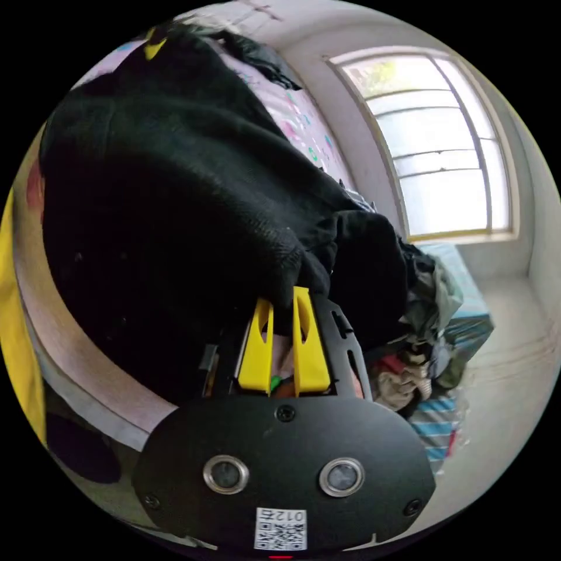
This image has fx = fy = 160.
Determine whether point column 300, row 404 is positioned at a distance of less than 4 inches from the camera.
yes
